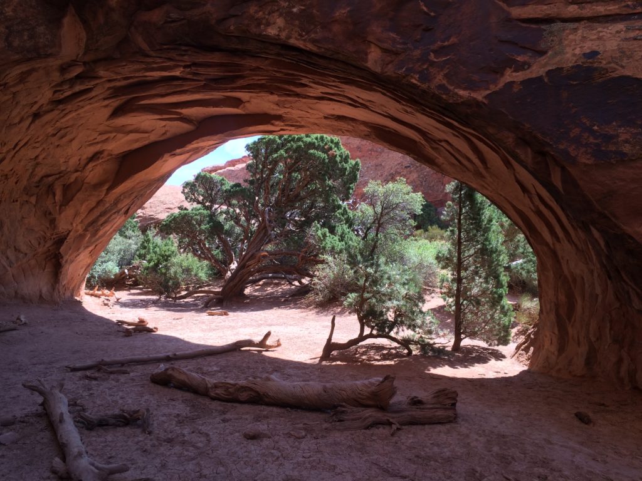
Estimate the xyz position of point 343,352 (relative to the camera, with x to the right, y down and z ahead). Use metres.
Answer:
(0.43, 2.15, 8.32)

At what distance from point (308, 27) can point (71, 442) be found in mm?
4069

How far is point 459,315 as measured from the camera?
8484 mm

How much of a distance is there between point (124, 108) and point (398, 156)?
36029mm

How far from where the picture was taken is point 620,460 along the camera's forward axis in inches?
134

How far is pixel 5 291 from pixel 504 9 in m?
9.87

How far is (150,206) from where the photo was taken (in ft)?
120

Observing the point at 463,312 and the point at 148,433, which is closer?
the point at 148,433

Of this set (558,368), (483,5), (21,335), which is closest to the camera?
(483,5)

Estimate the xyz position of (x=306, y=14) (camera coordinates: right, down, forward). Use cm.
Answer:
(-14, -222, 428)

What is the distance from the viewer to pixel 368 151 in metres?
42.9

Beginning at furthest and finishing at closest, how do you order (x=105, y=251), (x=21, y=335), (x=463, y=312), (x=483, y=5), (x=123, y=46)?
(x=105, y=251) > (x=463, y=312) > (x=21, y=335) > (x=123, y=46) > (x=483, y=5)

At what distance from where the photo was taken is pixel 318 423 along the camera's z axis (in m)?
4.02

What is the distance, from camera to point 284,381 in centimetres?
502

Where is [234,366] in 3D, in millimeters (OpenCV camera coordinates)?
(-1257, 1832, 6344)

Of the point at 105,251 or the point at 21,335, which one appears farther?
the point at 105,251

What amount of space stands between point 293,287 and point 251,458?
617 inches

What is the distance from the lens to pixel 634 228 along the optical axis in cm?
344

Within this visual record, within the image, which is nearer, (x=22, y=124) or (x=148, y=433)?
(x=148, y=433)

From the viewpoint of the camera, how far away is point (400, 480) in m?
2.99

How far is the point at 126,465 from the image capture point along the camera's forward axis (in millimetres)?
2918

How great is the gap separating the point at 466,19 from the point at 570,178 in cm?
169

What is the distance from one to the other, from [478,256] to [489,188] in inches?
91.2
